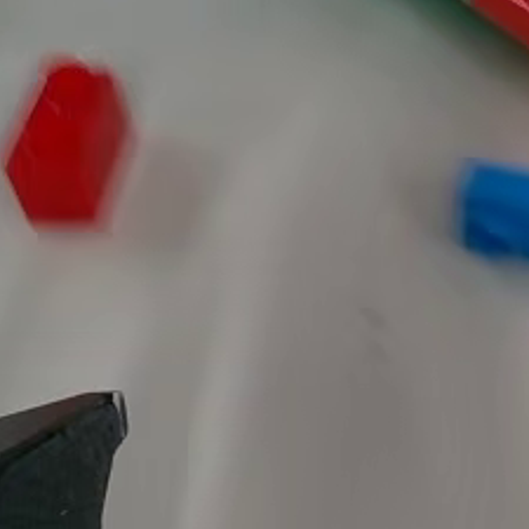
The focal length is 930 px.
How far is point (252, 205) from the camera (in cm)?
20.7
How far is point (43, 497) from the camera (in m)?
0.080
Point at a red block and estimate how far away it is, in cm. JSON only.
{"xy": [76, 132], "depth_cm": 19.0}
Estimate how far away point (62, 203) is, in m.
0.196
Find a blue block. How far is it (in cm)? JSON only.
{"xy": [516, 215], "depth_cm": 18.1}
